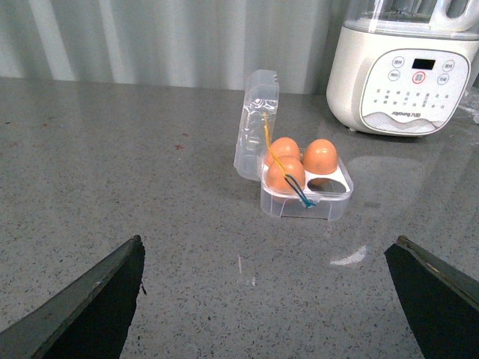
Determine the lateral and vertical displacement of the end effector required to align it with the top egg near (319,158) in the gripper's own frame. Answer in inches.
The sideways and vertical offset from the gripper's axis to the top egg near (319,158) is 3.3 inches right and 2.9 inches down.
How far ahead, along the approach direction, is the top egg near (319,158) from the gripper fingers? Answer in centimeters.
Estimated 22.9 centimeters.
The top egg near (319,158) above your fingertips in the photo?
Yes.
